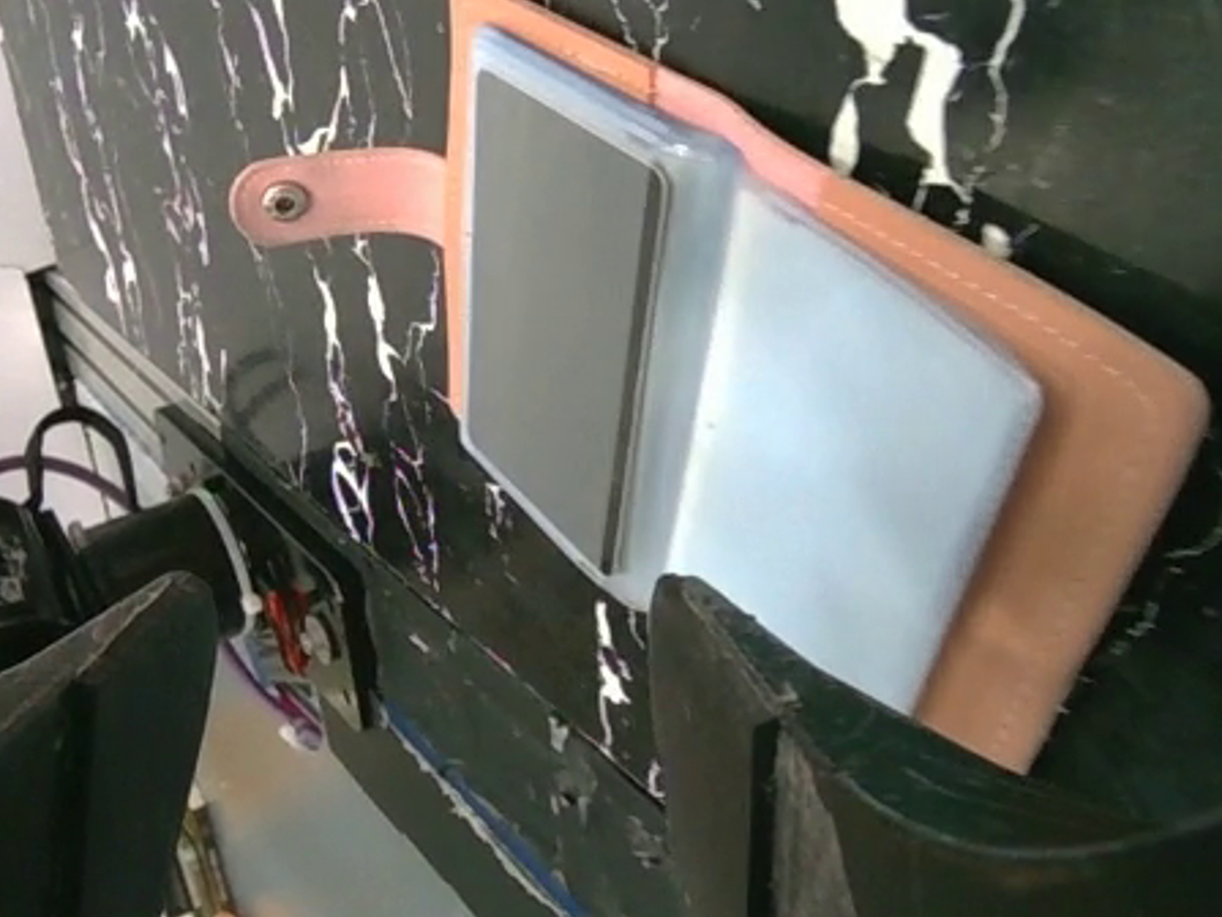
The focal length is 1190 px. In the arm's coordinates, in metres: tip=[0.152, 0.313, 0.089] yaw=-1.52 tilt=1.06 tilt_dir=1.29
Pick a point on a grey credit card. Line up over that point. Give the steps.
Grey credit card: at (565, 203)
Where the gripper would land: (794, 455)
Gap right in the image ≈ -0.057 m
Gap up in the image ≈ 0.021 m
Image right, in the arm's axes = (cos(yaw), sin(yaw)) = (cos(-1.52), sin(-1.52)) = (0.051, -0.999)
Image up, in the arm's axes = (-sin(yaw), cos(yaw)) = (0.999, 0.051)
Move = gap right × image right + gap up × image up = -0.057 × (0.051, -0.999) + 0.021 × (0.999, 0.051) = (0.018, 0.058) m
Target = tip + move = (0.152, 0.313) + (0.018, 0.058) = (0.170, 0.371) m
Length of the move = √(0.018² + 0.058²) = 0.061 m
Lined up before the move (within 0.02 m)? 0.061 ≥ 0.02, so no
